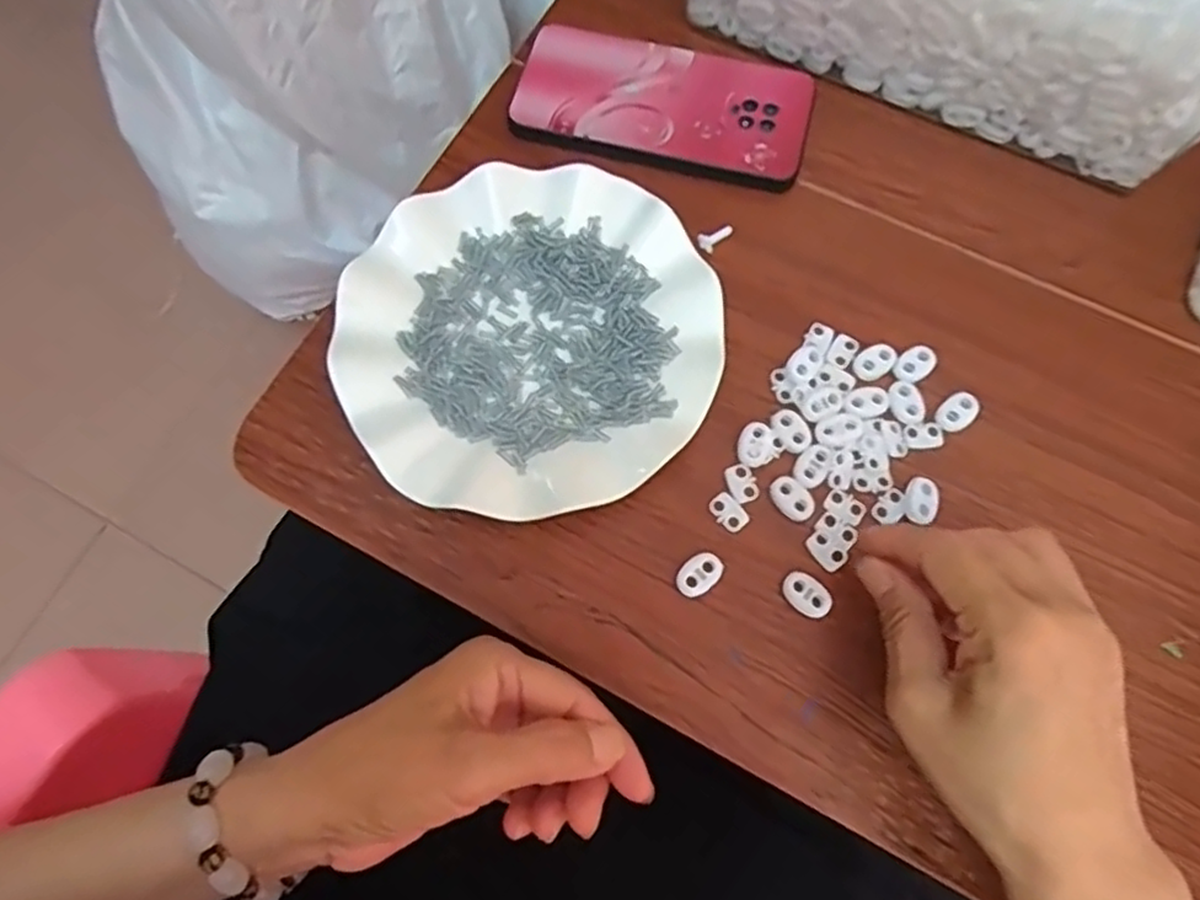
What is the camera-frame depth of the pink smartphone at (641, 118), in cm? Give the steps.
Edge pixels: (521, 74), (806, 136)
Physical size parallel to the image plane ~ 16.6 cm
Apparent size = sqrt((806 - 521)**2 + (136 - 74)**2) = 292 px
Focal length ~ 730 px
Depth = focal length * physical size / apparent size = 730 * 16.6 / 292 = 41.5 cm
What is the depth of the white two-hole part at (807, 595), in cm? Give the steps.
Edge pixels: (784, 578), (829, 611)
Physical size parallel to the image plane ~ 2.6 cm
Apparent size = sqrt((829 - 784)**2 + (611 - 578)**2) = 56 px
Depth = focal length * physical size / apparent size = 730 * 2.6 / 56 = 33.9 cm
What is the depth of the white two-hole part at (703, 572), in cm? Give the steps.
Edge pixels: (680, 593), (717, 556)
Physical size parallel to the image plane ~ 2.4 cm
Apparent size = sqrt((717 - 680)**2 + (593 - 556)**2) = 52 px
Depth = focal length * physical size / apparent size = 730 * 2.4 / 52 = 33.7 cm
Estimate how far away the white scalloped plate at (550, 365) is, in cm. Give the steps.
Edge pixels: (328, 342), (725, 342)
Physical size parallel to the image plane ~ 19.6 cm
Apparent size = 725 - 328 = 397 px
Depth = focal length * physical size / apparent size = 730 * 19.6 / 397 = 36.0 cm
